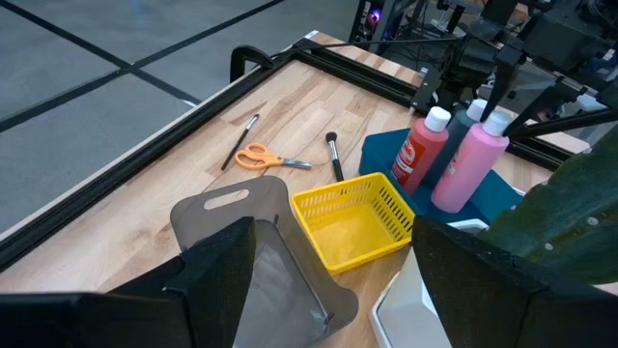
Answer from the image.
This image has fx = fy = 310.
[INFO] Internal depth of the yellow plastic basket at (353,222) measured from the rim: 56 mm
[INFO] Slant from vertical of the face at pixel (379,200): 11 degrees
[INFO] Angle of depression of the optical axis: 46 degrees
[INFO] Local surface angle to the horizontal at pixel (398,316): 83 degrees
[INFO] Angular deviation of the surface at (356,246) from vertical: 87 degrees
